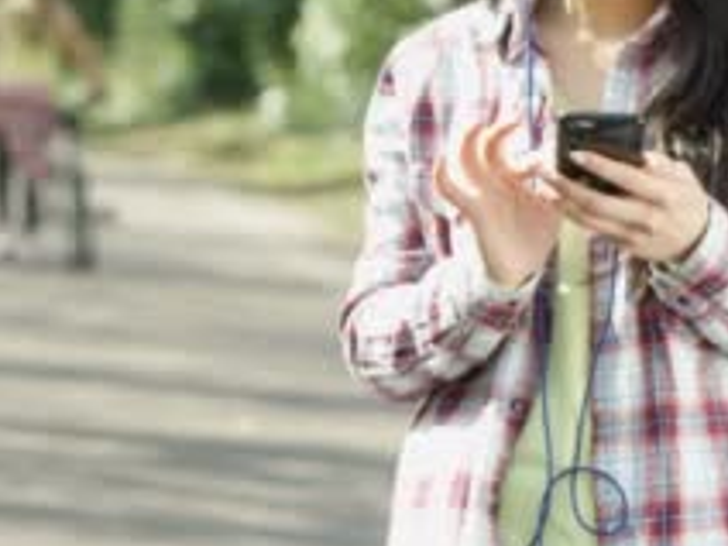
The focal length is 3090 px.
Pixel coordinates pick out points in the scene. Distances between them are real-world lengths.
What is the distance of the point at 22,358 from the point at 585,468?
10.4 m

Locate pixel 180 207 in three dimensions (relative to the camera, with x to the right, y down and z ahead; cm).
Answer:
(-135, -48, 2269)

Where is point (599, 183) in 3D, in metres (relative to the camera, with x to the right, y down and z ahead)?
(0.22, -0.08, 2.90)

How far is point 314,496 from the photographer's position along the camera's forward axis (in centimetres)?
1023

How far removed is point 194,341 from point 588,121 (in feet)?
37.6

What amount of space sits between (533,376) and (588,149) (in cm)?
31

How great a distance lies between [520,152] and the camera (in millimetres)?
2970

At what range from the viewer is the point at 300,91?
1194 inches

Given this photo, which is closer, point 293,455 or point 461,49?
point 461,49

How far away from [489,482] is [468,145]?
0.35 metres

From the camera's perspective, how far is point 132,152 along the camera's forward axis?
3132 centimetres

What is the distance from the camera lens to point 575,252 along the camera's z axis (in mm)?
3115

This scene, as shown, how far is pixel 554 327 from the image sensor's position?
3107mm

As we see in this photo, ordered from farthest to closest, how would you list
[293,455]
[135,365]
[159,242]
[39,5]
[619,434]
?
[159,242] → [39,5] → [135,365] → [293,455] → [619,434]

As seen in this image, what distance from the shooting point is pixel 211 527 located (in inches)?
379

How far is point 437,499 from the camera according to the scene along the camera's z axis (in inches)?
123

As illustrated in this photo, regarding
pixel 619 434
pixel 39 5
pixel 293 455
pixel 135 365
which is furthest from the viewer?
pixel 39 5

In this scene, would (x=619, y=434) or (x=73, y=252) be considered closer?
(x=619, y=434)

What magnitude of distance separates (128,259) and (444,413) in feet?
49.4

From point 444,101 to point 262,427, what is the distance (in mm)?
8583

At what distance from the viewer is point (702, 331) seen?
9.92ft

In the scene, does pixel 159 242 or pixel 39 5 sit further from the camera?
pixel 159 242

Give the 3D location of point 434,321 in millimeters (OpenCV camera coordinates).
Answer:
(69, 47, 3048)
